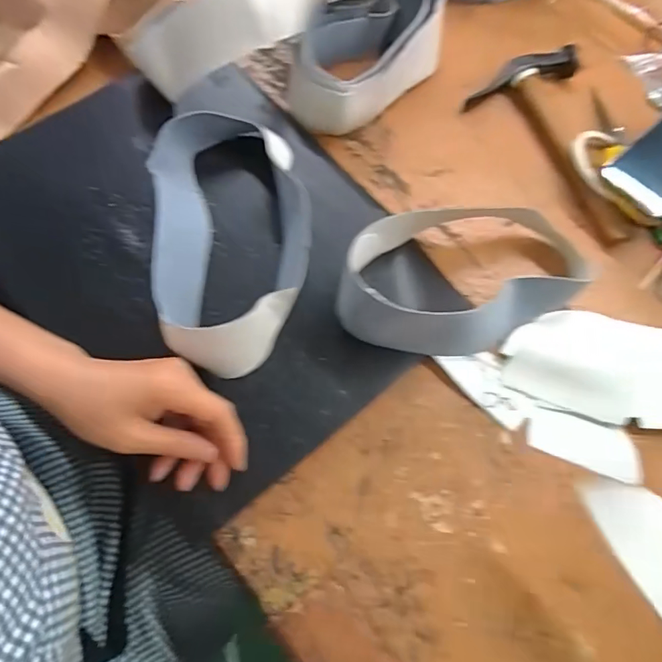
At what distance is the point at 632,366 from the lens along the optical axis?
44.2cm

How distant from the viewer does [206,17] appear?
16.77 inches

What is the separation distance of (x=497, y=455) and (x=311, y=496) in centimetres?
16.5

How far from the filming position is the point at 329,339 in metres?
0.420

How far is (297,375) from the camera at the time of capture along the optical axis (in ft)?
1.329

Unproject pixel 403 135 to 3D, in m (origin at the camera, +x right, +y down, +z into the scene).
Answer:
(0.079, -0.214, 0.528)

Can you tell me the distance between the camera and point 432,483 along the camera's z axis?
40.6 cm

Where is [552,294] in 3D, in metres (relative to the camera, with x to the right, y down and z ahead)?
(0.205, -0.034, 0.447)

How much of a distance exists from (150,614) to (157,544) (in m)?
0.057

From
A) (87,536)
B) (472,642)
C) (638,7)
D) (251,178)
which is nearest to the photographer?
(472,642)

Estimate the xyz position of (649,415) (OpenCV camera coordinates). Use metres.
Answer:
(0.281, 0.074, 0.425)

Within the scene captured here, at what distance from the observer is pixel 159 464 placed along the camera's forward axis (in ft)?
1.170

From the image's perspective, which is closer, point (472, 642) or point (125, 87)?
point (472, 642)

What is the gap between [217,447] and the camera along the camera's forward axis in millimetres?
356

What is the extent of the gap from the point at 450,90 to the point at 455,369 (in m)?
0.328

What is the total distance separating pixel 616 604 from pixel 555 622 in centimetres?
5.3

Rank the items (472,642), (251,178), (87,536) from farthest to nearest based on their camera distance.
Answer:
(251,178) > (87,536) > (472,642)

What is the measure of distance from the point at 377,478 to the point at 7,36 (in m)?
0.570

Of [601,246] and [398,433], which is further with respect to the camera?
[601,246]

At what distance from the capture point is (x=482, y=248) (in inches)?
19.16

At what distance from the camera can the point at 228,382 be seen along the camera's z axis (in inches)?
15.53

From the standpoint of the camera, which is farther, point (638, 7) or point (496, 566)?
point (638, 7)

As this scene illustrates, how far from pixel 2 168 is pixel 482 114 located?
493 mm
